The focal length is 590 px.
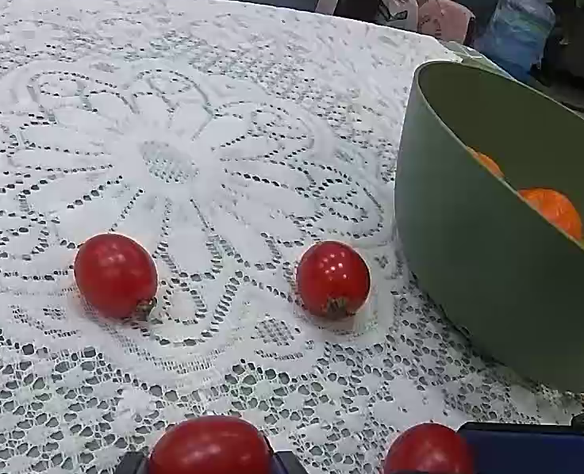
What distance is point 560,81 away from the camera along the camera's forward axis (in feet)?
9.117

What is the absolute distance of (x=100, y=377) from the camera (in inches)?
7.10

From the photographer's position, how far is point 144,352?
0.194 metres

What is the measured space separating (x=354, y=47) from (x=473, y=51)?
0.260 meters

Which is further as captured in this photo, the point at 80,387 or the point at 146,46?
the point at 146,46

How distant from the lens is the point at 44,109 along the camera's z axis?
0.297 m

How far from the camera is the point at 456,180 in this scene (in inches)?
8.58

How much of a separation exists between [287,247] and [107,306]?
0.320 ft

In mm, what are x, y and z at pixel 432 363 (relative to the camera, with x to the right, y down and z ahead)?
(60, 51, 240)

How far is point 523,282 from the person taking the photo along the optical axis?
0.679 feet

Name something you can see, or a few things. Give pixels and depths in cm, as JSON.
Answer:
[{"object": "red cherry tomato", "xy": [209, 470], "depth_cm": 14.1}, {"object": "bowl", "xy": [557, 292], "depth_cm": 19.9}]

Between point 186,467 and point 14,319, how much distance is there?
8.7 cm

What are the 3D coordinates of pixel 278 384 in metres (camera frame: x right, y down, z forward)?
(-0.004, 0.051, 0.204)

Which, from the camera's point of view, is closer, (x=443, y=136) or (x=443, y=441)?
(x=443, y=441)

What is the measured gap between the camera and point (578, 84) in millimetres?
2860

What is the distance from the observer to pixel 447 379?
0.236 m

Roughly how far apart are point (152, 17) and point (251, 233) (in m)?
0.275

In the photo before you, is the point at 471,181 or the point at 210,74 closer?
the point at 471,181
